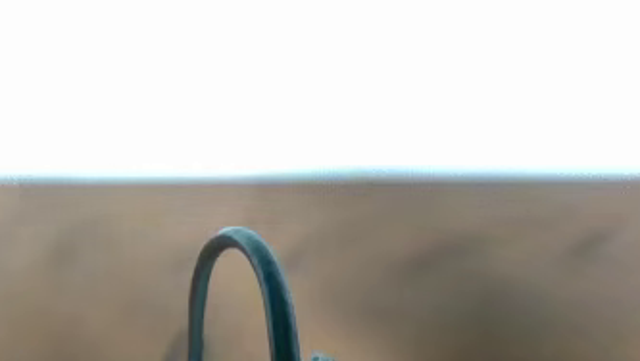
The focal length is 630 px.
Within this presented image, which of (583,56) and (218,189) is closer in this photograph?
(583,56)

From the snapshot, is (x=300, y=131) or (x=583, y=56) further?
(x=300, y=131)

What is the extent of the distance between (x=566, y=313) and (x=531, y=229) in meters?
0.08

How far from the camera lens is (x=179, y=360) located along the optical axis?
48.2 cm

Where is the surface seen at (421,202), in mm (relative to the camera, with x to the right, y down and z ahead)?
(92, 21, 581)

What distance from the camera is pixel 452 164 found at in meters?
0.57

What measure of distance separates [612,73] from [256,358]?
1.148ft

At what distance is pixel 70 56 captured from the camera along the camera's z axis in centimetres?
48.2

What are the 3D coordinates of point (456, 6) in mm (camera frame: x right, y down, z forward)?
(94, -121, 449)

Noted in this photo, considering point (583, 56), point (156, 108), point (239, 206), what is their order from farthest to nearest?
point (239, 206), point (156, 108), point (583, 56)

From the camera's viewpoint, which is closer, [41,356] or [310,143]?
[41,356]

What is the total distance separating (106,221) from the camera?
0.57 metres

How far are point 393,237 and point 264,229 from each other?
0.377 feet

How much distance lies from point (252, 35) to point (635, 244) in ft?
1.21

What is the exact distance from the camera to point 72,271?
53.6 cm

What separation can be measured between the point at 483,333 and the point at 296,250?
168 mm

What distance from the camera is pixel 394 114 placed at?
527mm

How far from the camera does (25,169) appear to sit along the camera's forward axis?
58.6 cm

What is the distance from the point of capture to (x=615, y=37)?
1.537 feet

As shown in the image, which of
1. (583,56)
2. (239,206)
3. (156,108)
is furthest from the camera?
(239,206)

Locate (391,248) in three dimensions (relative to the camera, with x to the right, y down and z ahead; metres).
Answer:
(0.061, 0.060, 0.548)

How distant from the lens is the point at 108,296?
1.701 ft

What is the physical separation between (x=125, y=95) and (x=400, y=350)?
304 millimetres
